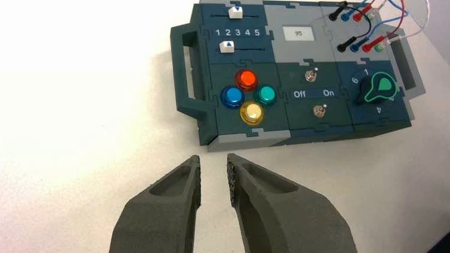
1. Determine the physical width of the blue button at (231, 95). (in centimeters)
about 3.0 centimeters
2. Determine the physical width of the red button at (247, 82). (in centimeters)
about 2.9 centimeters
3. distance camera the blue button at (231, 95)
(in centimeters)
about 33.7 centimeters
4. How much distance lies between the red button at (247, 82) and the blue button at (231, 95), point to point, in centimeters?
about 3.1 centimeters
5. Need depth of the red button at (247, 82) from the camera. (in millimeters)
about 347 millimeters
